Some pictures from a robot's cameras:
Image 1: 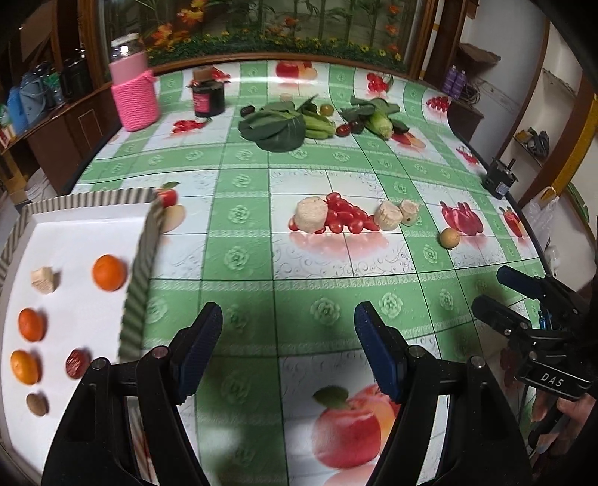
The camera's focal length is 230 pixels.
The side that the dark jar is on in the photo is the left.
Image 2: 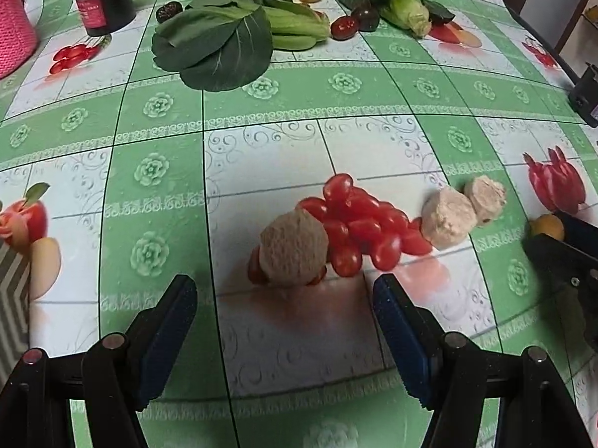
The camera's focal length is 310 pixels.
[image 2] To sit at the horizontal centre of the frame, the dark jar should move right.
